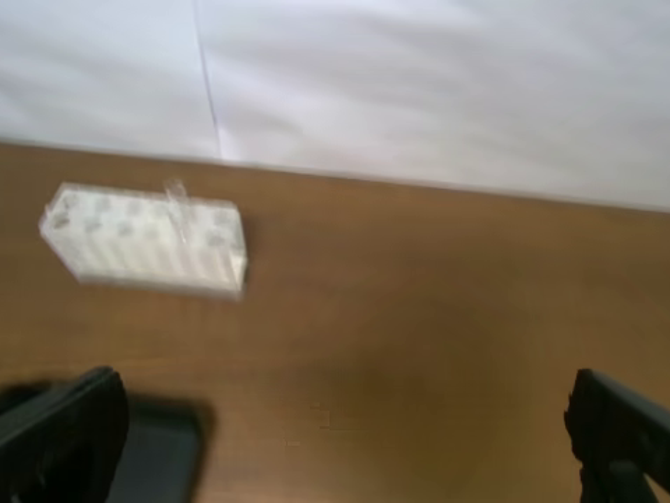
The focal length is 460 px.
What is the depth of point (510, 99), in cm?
50.8
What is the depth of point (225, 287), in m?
0.496
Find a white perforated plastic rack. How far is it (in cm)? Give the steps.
Position in the image: (154, 239)
Edges: (39, 223), (244, 243)
Span in pixels = sqrt((244 - 39)**2 + (243 - 223)**2) = 206 px
Actual span ~ 19.5 cm
Distance from the camera = focal length * actual span / span in pixels = 460 * 19.5 / 206 = 43.5 cm
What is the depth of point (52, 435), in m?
0.074
